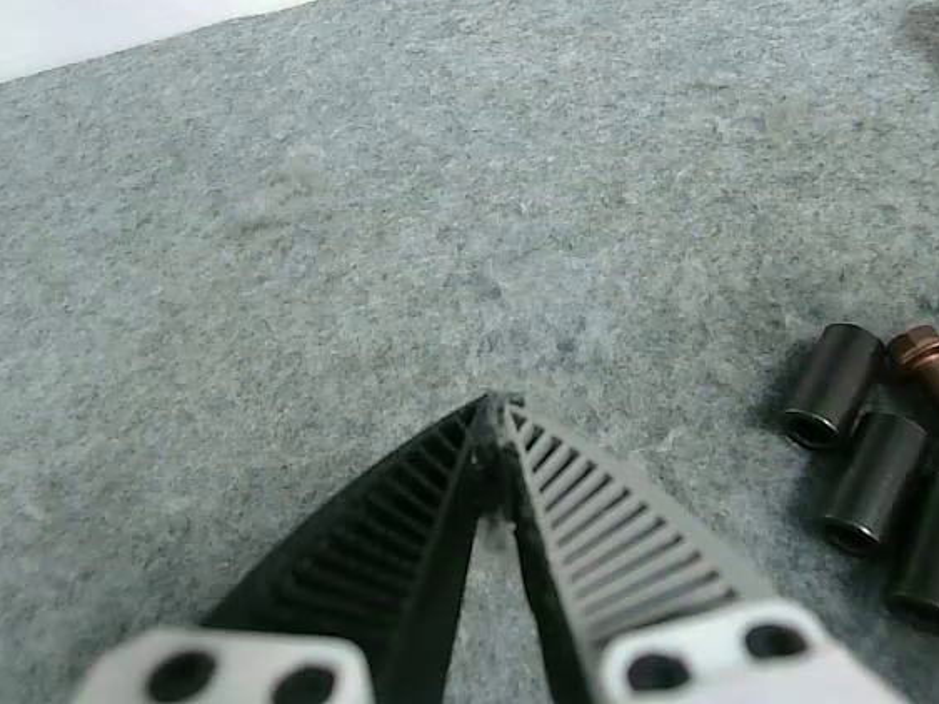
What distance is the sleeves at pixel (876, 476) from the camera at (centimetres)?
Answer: 18.8 cm
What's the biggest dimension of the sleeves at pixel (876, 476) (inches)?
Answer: 1.4 in
